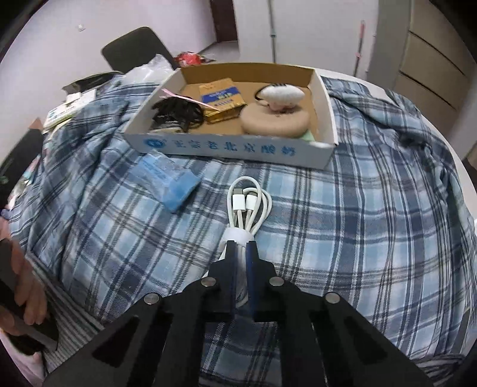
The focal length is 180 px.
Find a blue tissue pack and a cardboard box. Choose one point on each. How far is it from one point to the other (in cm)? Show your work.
Blue tissue pack: at (168, 180), depth ≈ 15.9 cm
Cardboard box: at (232, 147), depth ≈ 17.6 cm
Offset across the image ≈ 6.7 cm
Depth offset = 17.6 - 15.9 = 1.7 cm
Total distance = sqrt(offset across the image^2 + depth offset^2) = sqrt(6.7^2 + 1.7^2) = 6.9 cm
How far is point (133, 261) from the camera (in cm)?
15.0
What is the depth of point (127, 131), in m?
0.19
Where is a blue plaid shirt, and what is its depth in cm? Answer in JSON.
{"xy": [358, 214], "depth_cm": 14.9}
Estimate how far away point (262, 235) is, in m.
0.15
